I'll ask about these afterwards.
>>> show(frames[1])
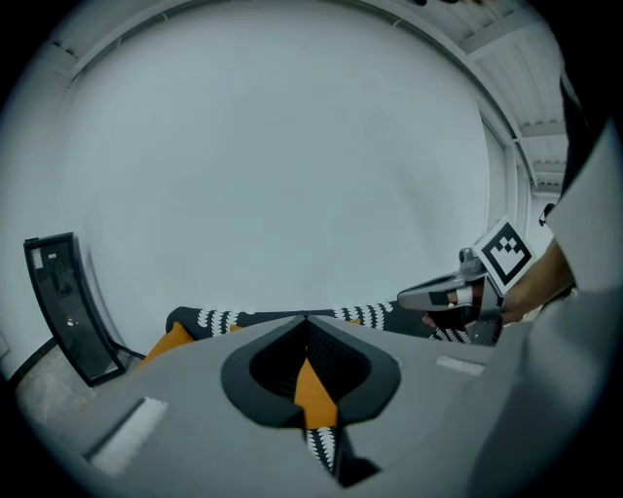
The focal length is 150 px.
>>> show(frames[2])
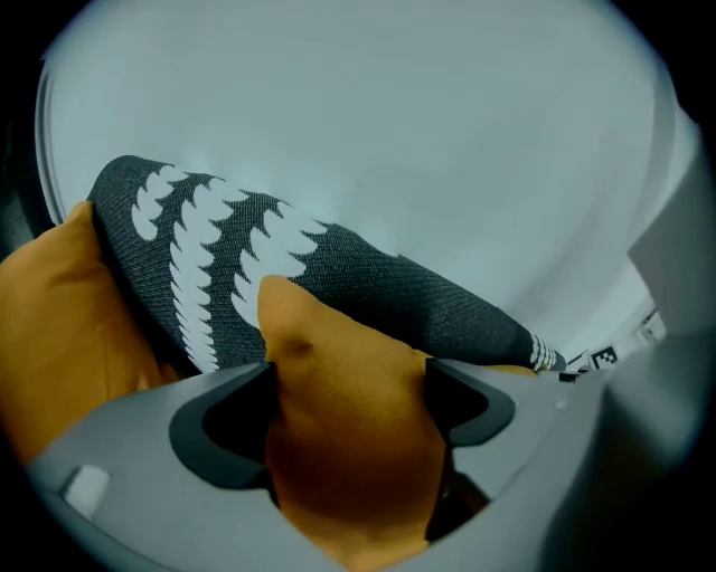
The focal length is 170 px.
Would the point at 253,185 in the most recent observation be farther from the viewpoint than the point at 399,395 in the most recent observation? Yes
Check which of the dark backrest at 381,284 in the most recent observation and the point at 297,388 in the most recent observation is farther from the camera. The dark backrest at 381,284 in the most recent observation
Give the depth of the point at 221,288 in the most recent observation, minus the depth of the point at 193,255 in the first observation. -38.9 cm
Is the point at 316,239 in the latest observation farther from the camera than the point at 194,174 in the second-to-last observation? No
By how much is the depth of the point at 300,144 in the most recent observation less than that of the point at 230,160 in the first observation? 35.4 cm
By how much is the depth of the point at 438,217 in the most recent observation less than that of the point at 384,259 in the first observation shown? 50.8 cm
